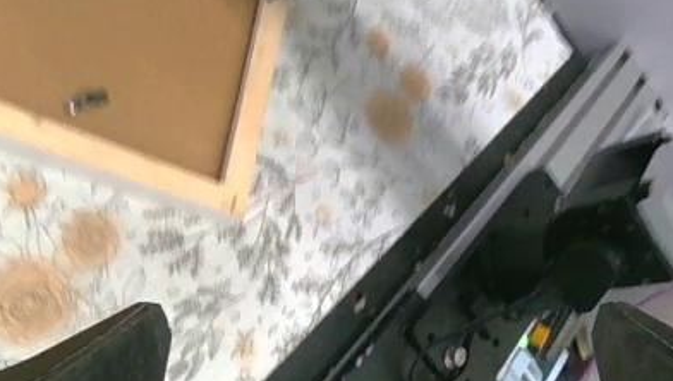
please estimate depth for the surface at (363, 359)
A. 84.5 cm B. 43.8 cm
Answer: B
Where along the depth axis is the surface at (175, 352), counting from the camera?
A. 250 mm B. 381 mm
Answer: B
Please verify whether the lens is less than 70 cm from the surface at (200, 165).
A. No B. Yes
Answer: B
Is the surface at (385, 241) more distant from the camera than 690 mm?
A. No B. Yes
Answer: A
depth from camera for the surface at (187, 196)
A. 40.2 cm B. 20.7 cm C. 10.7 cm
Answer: A
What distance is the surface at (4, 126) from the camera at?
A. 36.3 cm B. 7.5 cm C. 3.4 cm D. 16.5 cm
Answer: A
